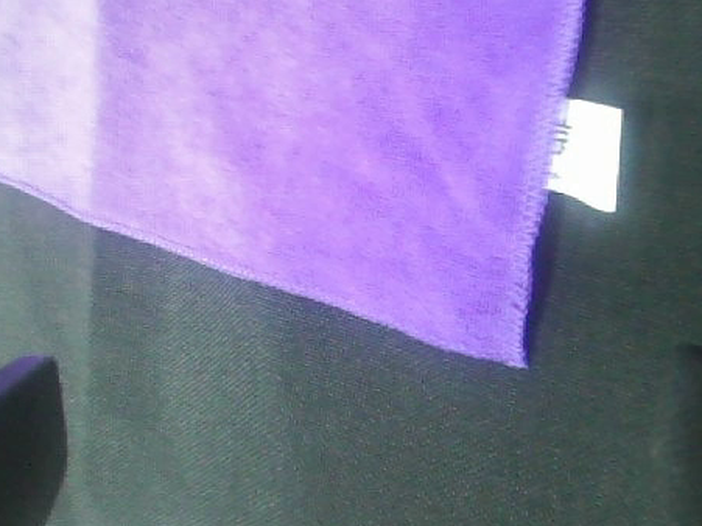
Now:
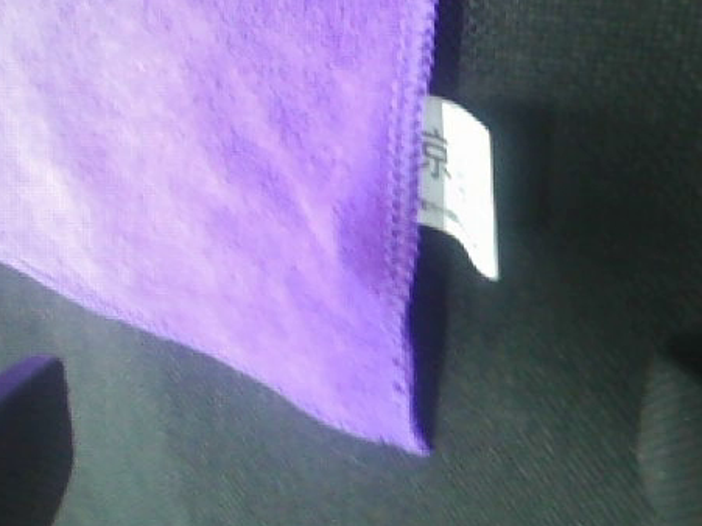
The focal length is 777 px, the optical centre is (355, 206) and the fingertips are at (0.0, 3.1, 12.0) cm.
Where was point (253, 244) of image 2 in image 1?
[393, 211]
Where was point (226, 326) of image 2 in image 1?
[356, 278]
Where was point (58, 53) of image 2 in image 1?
[235, 68]
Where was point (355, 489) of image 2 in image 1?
[457, 404]
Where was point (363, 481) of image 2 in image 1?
[465, 396]
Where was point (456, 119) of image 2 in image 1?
[583, 110]
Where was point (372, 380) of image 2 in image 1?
[494, 303]
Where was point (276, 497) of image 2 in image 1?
[376, 425]
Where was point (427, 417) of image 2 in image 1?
[529, 337]
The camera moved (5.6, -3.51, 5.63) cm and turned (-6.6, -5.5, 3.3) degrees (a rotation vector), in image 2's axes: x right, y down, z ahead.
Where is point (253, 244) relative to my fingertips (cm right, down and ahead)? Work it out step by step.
Match in image 1: (393, 211)
Lens distortion: small
Without the rotation = (393, 211) rotated by (6.6, 5.5, -3.3) degrees = (466, 116)
Shift in x = 466 − 253 = 213 px
Pixels from centre = 466 − 355 = 111 px
Depth = (focal length × move right − pixels from centre × move ahead) ÷ shift = (777 × 5.6 − 111 × 5.63) ÷ 213 = (4351.2 − 624.93) ÷ 213 = 3726.27 ÷ 213 = 17.5 cm
Right of the camera = (x − centre x) × depth ÷ focal length = (253 − 355) × 17.5 ÷ 777 = -2.3 cm
Down from the camera = (y − centre y) × depth ÷ focal length = (244 − 206) × 17.5 ÷ 777 = 0.9 cm
From the fingertips = (right, down, depth) − fingertips = (-2.3, 0.9, 17.5) − (0.0, 3.1, 12.0) = (-2.3, -2.2, 5.5) cm
Between the fingers? no
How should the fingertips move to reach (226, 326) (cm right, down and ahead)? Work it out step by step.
Match in image 1: (356, 278)
Lens distortion: small
Without the rotation = (356, 278) rotated by (6.6, 5.5, -3.3) degrees = (432, 186)
Shift in x = 432 − 226 = 206 px
Pixels from centre = 432 − 355 = 77 px
Depth = (focal length × move right − pixels from centre × move ahead) ÷ shift = (777 × 5.6 − 77 × 5.63) ÷ 206 = (4351.2 − 433.51) ÷ 206 = 3917.69 ÷ 206 = 19.0 cm
Right of the camera = (x − centre x) × depth ÷ focal length = (226 − 355) × 19.0 ÷ 777 = -3.2 cm
Down from the camera = (y − centre y) × depth ÷ focal length = (326 − 206) × 19.0 ÷ 777 = 2.9 cm
From the fingertips = (right, down, depth) − fingertips = (-3.2, 2.9, 19.0) − (0.0, 3.1, 12.0) = (-3.2, -0.2, 7.0) cm
Between the fingers? no
